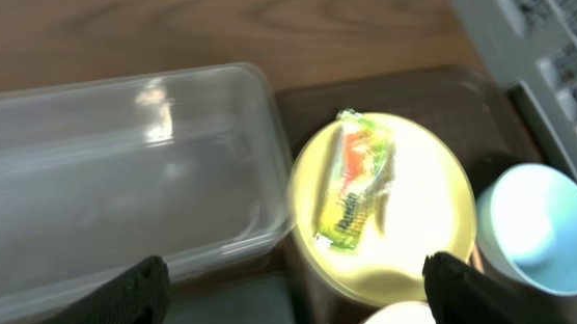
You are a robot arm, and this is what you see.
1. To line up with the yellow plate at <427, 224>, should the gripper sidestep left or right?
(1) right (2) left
(1)
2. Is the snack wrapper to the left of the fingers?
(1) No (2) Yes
(1)
